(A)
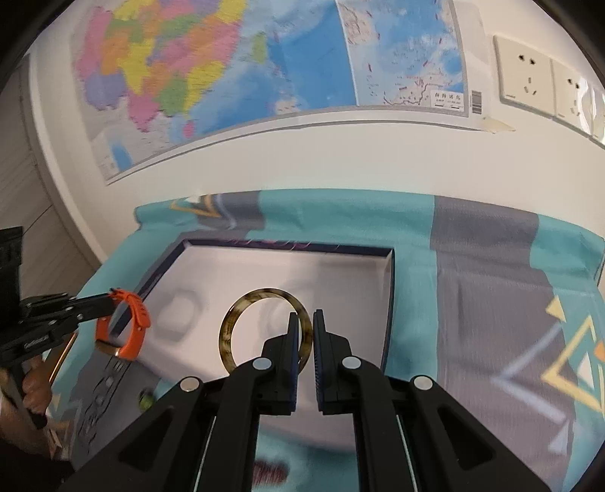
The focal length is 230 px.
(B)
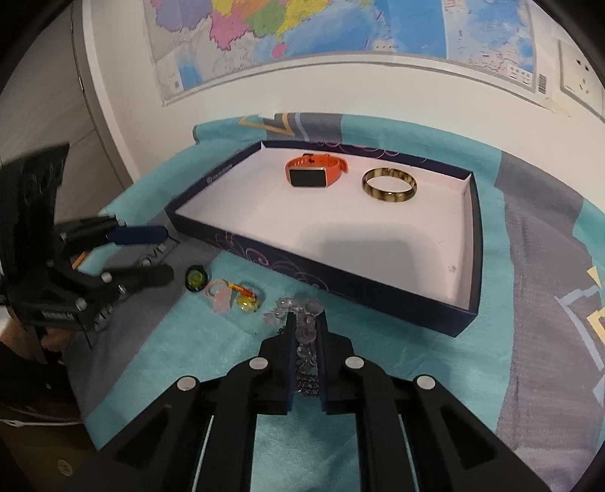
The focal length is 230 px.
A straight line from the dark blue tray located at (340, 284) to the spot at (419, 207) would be 13.0 cm long.
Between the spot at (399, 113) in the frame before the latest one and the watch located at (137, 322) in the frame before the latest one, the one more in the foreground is the watch located at (137, 322) in the frame before the latest one.
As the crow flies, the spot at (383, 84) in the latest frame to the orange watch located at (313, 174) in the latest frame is 19.9 cm.
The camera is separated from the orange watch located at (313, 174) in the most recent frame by 23.8 cm.
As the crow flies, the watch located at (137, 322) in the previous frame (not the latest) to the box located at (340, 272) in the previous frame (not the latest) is 20.5 cm.
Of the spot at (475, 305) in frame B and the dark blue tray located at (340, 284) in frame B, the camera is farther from the dark blue tray located at (340, 284) in frame B.
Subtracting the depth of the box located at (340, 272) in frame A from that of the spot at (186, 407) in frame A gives -19.9 cm.
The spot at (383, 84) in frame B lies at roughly 25.4 cm from the camera.
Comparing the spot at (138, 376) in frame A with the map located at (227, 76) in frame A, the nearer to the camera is the spot at (138, 376) in frame A.
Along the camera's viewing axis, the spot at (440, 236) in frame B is 17.8 cm out.
